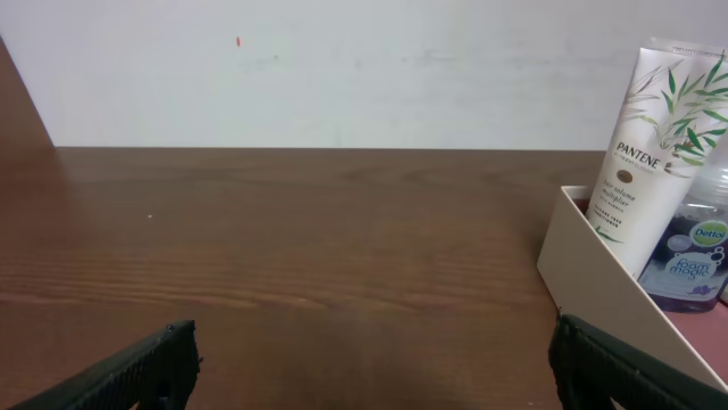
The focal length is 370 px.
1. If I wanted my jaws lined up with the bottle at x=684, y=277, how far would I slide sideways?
Roughly 25.5 centimeters right.
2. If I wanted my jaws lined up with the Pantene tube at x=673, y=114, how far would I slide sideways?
Roughly 19.0 centimeters right.
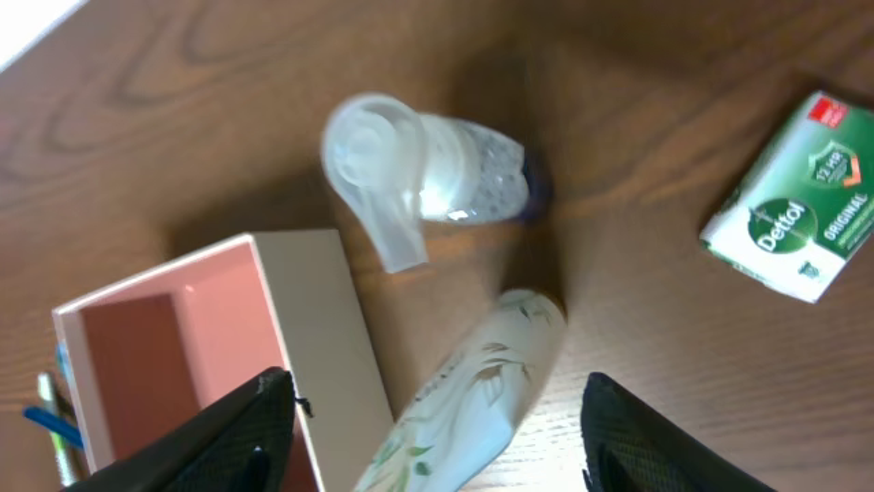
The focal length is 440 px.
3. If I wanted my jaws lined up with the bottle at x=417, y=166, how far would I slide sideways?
Roughly 0.5 centimeters left.
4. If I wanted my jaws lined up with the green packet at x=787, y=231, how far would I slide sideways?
Roughly 17.0 centimeters right.
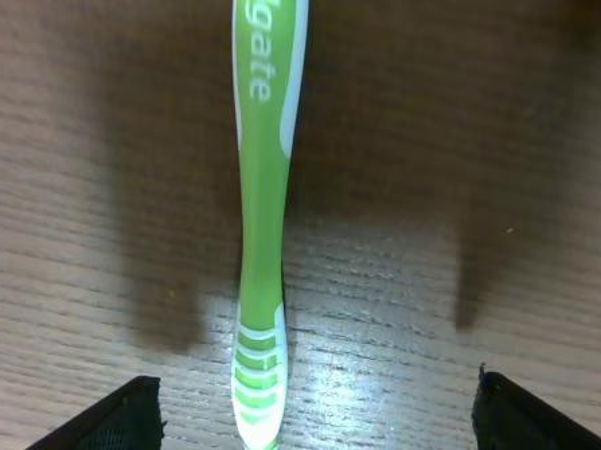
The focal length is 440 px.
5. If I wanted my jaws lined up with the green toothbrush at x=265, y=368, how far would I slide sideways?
Roughly 0.9 centimeters left.
